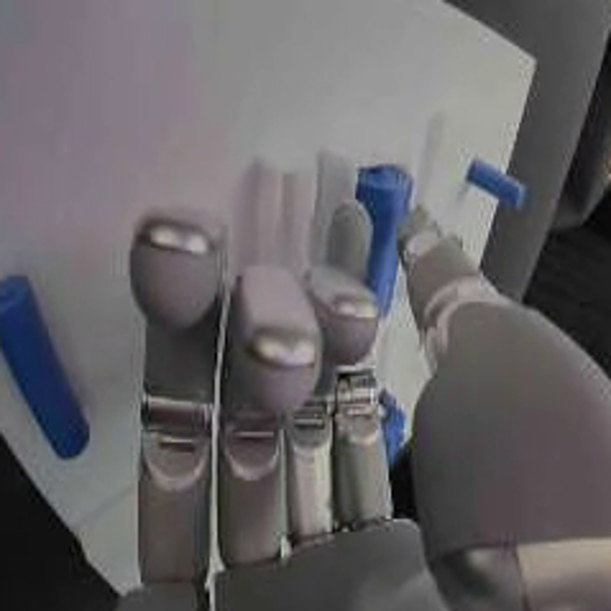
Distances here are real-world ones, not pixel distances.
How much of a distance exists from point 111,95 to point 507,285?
551mm

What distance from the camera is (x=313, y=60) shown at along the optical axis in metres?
0.122

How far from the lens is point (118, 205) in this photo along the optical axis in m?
0.102

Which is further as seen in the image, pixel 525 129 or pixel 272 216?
pixel 525 129

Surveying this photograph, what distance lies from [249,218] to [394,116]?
0.281ft

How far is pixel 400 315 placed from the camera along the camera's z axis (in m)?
0.249

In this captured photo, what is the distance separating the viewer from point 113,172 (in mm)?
97

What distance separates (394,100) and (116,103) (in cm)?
12.4

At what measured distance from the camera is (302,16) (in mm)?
111

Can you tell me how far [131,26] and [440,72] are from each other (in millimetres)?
157

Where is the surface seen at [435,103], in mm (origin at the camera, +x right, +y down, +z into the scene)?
(71, -95, 175)

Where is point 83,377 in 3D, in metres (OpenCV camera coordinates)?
(-0.082, 0.019, 0.113)

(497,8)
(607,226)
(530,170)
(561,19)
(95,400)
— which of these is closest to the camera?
(95,400)

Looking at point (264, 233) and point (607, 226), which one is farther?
point (607, 226)

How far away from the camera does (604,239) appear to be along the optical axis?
2.100 metres

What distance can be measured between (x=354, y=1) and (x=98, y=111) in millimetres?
99

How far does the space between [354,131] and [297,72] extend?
3.9 centimetres

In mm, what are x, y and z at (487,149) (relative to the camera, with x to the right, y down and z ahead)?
(139, -102, 236)

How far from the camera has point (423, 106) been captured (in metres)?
0.169

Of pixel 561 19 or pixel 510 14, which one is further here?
pixel 561 19

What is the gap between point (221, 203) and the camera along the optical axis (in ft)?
0.411

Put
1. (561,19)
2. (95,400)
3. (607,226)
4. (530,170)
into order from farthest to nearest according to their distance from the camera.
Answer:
(607,226), (530,170), (561,19), (95,400)

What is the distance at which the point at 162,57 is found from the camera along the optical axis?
0.301ft
